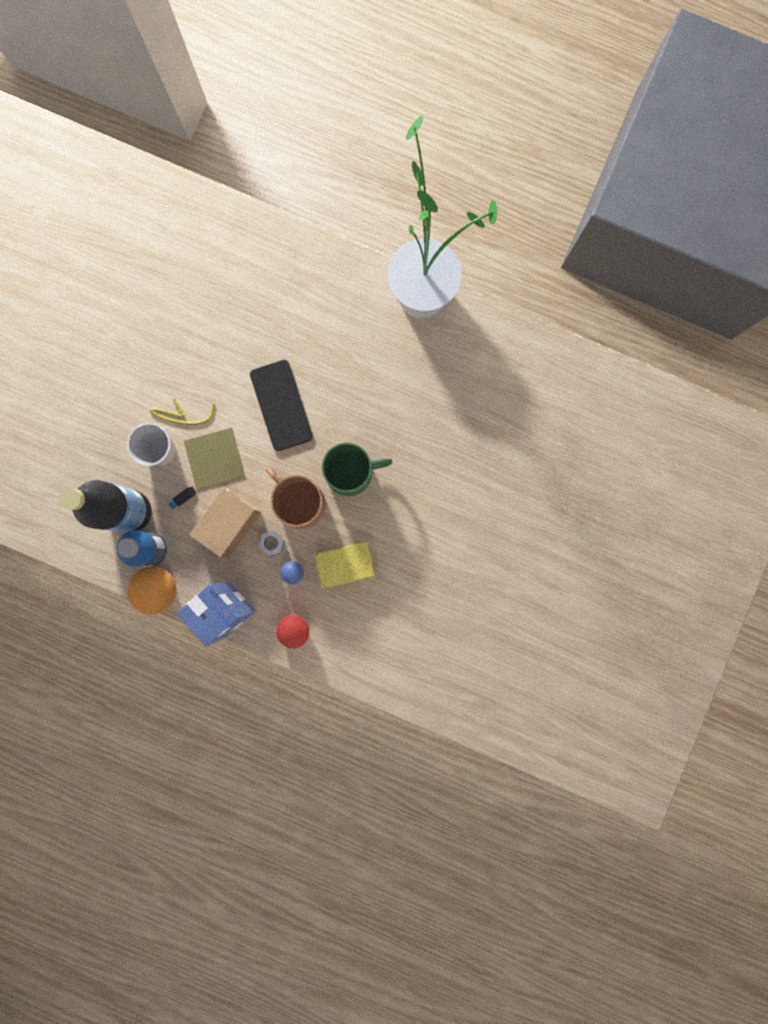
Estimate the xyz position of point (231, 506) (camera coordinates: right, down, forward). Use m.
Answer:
(-0.253, -0.009, 1.484)

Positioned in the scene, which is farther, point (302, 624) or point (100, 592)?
point (100, 592)

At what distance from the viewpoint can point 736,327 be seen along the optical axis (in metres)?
2.444

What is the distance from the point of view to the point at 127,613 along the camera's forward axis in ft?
8.196

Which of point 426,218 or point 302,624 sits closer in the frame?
point 426,218

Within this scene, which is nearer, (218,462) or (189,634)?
(218,462)

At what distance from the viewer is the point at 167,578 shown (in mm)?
1505

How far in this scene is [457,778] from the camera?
2.471 metres

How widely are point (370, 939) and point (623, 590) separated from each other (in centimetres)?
143.6

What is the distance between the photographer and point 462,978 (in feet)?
8.004

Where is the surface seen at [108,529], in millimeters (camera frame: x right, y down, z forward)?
(-437, 28, 1419)

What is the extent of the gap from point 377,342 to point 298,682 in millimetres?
1211

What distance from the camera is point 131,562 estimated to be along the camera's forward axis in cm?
145.2

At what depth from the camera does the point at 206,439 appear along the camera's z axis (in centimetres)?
157.1

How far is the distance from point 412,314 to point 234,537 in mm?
496

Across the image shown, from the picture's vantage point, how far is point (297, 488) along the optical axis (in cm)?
156.5

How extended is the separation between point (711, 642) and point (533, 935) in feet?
4.268
